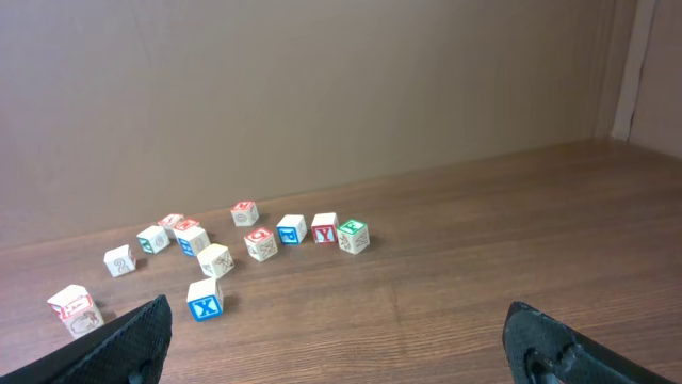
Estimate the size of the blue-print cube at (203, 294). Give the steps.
Physical size ~ 4.0 cm
Edges: (199, 282), (211, 317)
Size in the image = sqrt((211 - 199)**2 + (317 - 282)**2) = 37 px
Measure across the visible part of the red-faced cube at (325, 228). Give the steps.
Physical size ~ 3.9 cm
Edges: (325, 213), (325, 242)
Size in the image = 242 - 213 = 29 px
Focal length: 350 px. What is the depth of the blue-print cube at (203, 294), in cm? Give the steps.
Depth = focal length * physical size / size in the image = 350 * 4.0 / 37 = 37.8 cm
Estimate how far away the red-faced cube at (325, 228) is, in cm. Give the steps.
Depth = focal length * physical size / size in the image = 350 * 3.9 / 29 = 47.1 cm
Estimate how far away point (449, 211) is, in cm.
49.0
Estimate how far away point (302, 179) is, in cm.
62.6
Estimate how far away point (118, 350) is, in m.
0.07
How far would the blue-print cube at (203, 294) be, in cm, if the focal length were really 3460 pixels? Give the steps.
Depth = focal length * physical size / size in the image = 3460 * 4.0 / 37 = 374.1 cm
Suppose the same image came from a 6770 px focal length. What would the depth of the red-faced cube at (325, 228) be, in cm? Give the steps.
Depth = focal length * physical size / size in the image = 6770 * 3.9 / 29 = 910.4 cm
